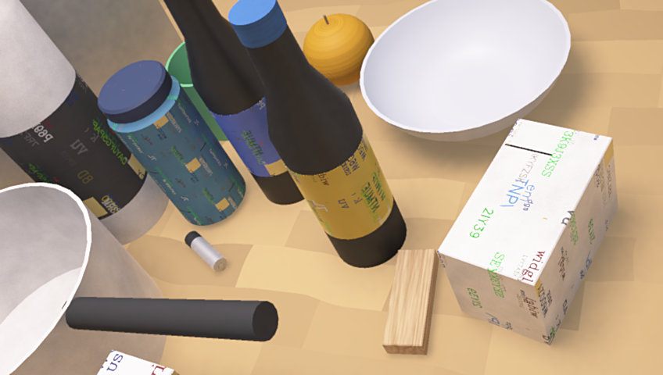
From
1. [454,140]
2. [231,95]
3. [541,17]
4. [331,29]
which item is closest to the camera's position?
[231,95]

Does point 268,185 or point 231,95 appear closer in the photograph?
point 231,95

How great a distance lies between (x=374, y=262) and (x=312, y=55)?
22.4 centimetres

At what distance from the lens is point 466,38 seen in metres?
0.656

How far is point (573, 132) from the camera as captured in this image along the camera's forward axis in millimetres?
466

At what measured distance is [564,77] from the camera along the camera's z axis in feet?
1.992

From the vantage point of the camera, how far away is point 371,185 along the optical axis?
0.496 meters

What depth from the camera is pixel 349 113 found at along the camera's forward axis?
1.506 ft

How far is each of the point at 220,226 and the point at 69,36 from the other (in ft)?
0.837

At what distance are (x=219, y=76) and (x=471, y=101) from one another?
230 mm

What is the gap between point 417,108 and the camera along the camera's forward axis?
636 millimetres

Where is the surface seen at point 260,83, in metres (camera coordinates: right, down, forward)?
(-0.054, -0.079, 0.535)

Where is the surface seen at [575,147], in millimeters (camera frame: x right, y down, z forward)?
(158, -26, 458)

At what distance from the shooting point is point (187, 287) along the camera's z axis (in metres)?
0.603

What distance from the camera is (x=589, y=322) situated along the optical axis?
462mm

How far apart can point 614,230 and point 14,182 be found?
0.581 metres

